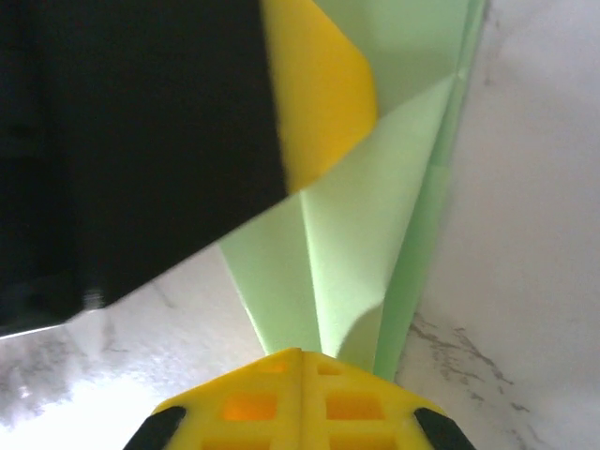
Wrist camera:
Query: Depth to pixel (x=299, y=92), please. Measure in cm. Round it. Format: JSON
Result: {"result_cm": 6}
Query: Depth to pixel (x=279, y=200), please. Measure in cm. Round it. Format: JSON
Result: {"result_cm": 6}
Query: Depth to pixel (x=324, y=371), please. Measure in cm. Round it. Format: JSON
Result: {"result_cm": 8}
